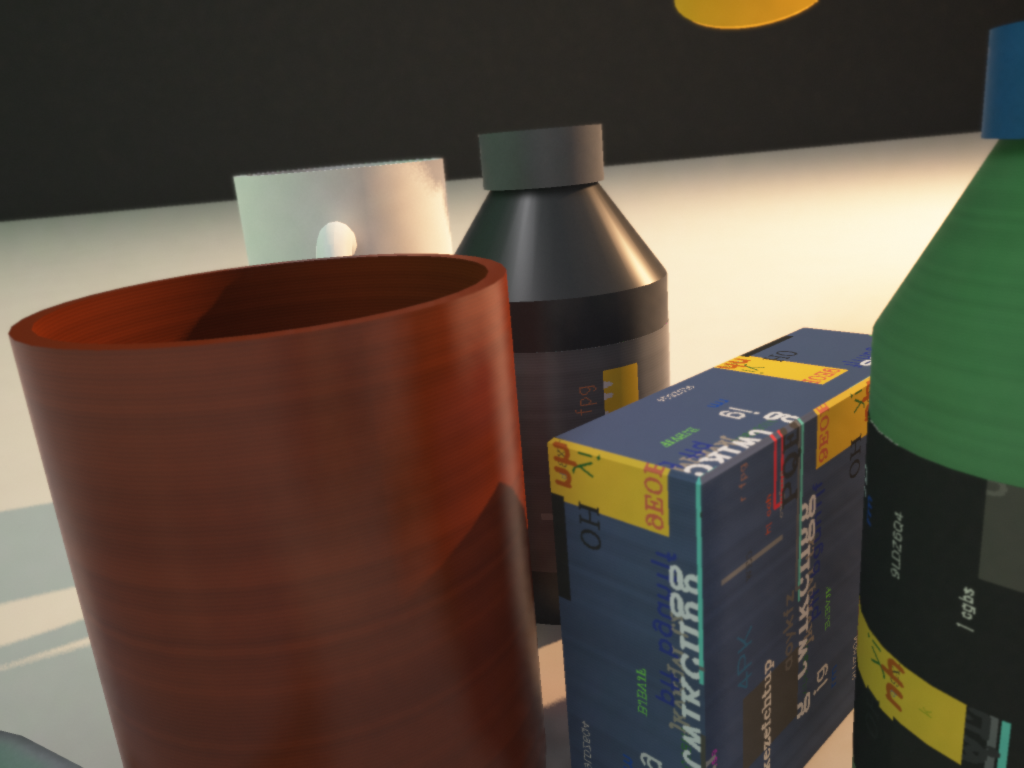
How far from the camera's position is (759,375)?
0.506ft

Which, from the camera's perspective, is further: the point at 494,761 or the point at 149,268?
the point at 149,268

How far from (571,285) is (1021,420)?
0.104 meters

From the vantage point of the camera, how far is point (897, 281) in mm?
573

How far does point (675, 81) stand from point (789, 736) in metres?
2.960

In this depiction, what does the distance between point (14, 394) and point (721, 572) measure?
1.561 feet

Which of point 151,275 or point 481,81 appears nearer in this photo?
point 151,275

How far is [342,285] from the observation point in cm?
17.1

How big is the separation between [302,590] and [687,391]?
0.077 m

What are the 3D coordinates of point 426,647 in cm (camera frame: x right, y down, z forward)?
(-1.3, 3.9, 12.0)

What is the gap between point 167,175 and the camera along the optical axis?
2.627 meters

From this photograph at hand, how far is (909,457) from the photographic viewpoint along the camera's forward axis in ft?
0.346

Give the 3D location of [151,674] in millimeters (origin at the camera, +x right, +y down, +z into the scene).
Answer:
(-51, 41, 116)

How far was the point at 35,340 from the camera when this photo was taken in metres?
0.110

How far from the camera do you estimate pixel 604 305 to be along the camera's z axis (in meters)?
0.183

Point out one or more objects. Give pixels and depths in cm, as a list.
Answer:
- mug [297, 512]: 10.6 cm

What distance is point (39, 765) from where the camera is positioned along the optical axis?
0.451 ft
